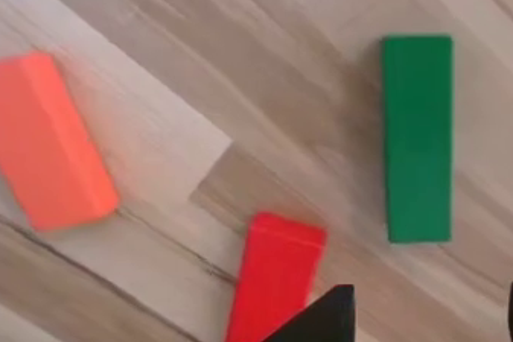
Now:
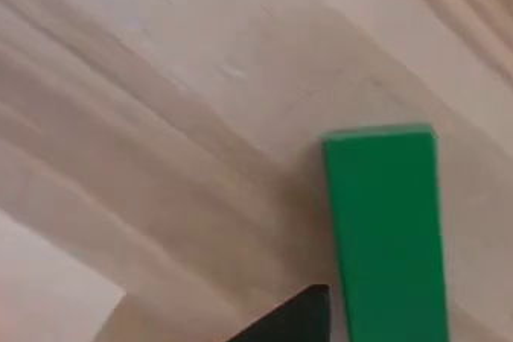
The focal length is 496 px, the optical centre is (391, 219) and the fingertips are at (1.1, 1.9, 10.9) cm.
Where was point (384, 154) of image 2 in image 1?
[420, 49]
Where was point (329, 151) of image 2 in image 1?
[386, 44]
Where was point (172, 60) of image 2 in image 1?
out of view
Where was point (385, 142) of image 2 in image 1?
[422, 41]
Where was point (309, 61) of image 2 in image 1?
out of view
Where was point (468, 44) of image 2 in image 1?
out of view
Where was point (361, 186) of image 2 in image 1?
[405, 69]
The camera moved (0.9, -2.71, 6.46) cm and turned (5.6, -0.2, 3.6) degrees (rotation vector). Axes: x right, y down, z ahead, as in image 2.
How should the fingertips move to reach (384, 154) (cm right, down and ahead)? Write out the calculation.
Same point in image 1: (420, 49)
Lens distortion: small
Without the rotation = (420, 49) rotated by (-5.6, 0.2, -3.6) degrees = (412, 100)
Parallax in y = 100 - 154 = -54 px
Pixels from centre = 100 - 219 = -119 px
Depth = (focal length · move down - pixels from centre · move ahead) / parallax = (496 · (-2.71) - (-119) · 6.46) / (-54) = (-1344.16 - (-768.74)) / (-54) = -575.42 / (-54) = 10.7 cm
Right of the camera = (x - centre x) · depth / focal length = (384 - 391) · 10.7 / 496 = -0.2 cm
Down from the camera = (y - centre y) · depth / focal length = (154 - 219) · 10.7 / 496 = -1.4 cm
From the fingertips = (right, down, depth) - fingertips = (-0.2, -1.4, 10.7) - (1.1, 1.9, 10.9) = (-1.3, -3.3, -0.2) cm
Would closing now pinch that exact spot? no
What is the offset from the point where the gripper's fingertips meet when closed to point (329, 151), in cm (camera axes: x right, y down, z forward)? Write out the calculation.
Same point in image 1: (386, 44)
Lens distortion: small
Without the rotation = (386, 44) rotated by (-5.6, 0.2, -3.6) degrees = (379, 97)
Parallax in y = 97 - 151 = -54 px
Pixels from centre = 97 - 219 = -122 px
Depth = (focal length · move down - pixels from centre · move ahead) / parallax = (496 · (-2.71) - (-122) · 6.46) / (-54) = (-1344.16 - (-788.12)) / (-54) = -556.04 / (-54) = 10.3 cm
Right of the camera = (x - centre x) · depth / focal length = (329 - 391) · 10.3 / 496 = -1.3 cm
Down from the camera = (y - centre y) · depth / focal length = (151 - 219) · 10.3 / 496 = -1.4 cm
From the fingertips = (right, down, depth) - fingertips = (-1.3, -1.4, 10.3) - (1.1, 1.9, 10.9) = (-2.4, -3.3, -0.6) cm
Would closing now pinch that exact spot? no
